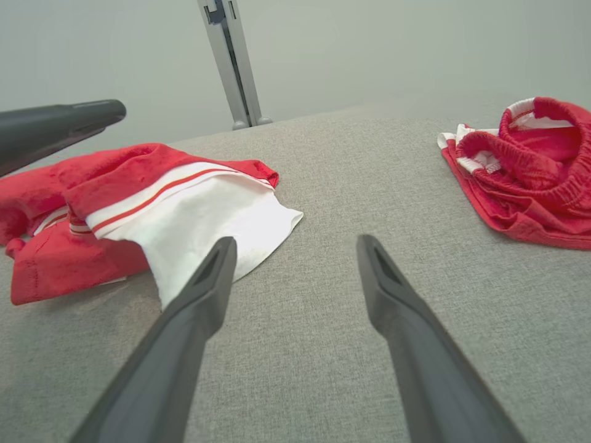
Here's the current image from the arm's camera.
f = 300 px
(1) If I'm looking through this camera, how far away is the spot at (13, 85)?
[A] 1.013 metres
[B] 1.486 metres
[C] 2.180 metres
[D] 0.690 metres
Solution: [D]
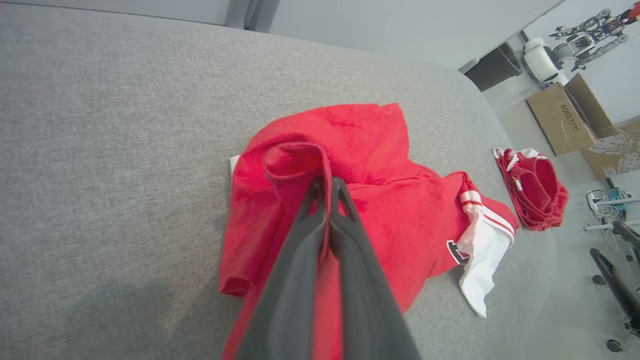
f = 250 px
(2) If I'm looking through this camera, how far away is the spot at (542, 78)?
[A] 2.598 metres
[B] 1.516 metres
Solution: [A]
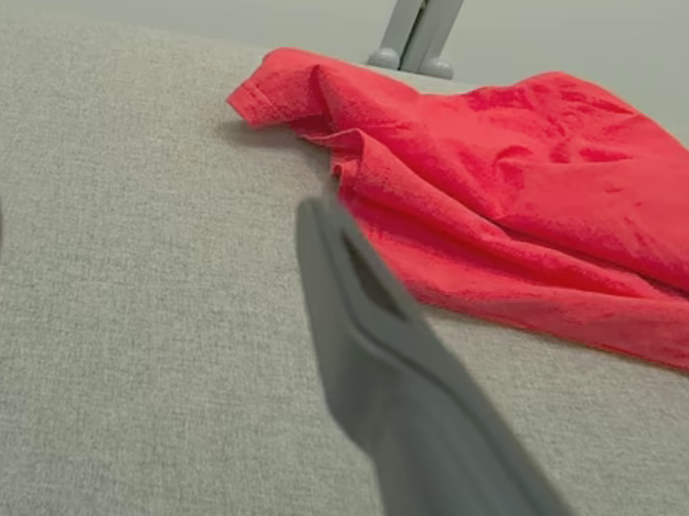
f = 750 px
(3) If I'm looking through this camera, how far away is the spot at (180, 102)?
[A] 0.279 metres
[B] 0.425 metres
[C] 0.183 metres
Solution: [B]
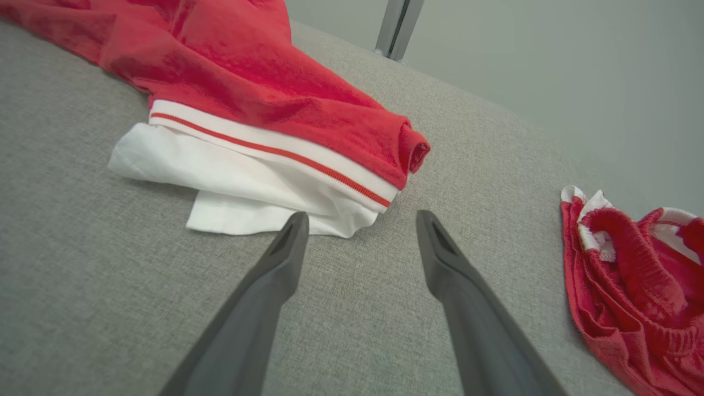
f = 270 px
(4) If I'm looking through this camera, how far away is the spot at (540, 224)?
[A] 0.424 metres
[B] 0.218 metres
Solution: [B]
